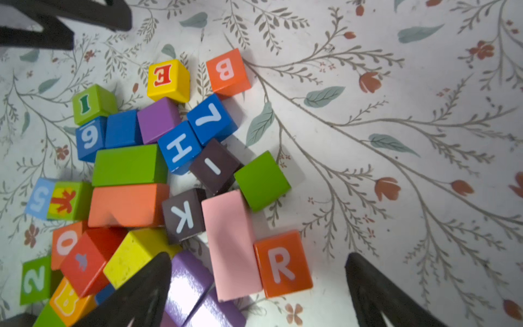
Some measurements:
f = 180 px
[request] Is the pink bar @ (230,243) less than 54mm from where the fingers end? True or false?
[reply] True
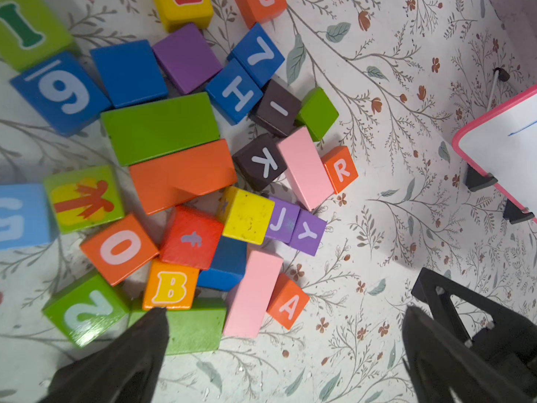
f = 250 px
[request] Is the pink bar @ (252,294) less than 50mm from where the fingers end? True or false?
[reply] False
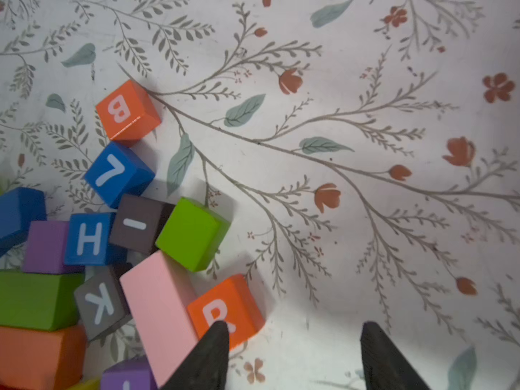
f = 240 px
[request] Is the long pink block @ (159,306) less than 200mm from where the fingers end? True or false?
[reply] True
